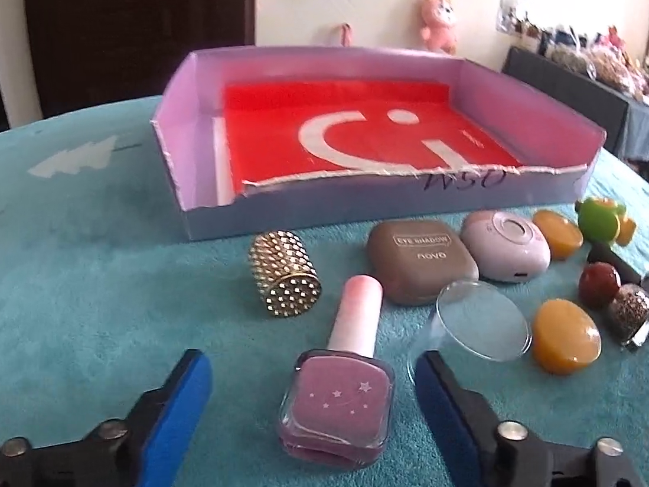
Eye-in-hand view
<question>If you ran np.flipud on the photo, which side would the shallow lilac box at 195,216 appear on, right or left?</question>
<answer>left</answer>
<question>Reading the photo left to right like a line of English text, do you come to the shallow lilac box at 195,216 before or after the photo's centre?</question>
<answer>before</answer>
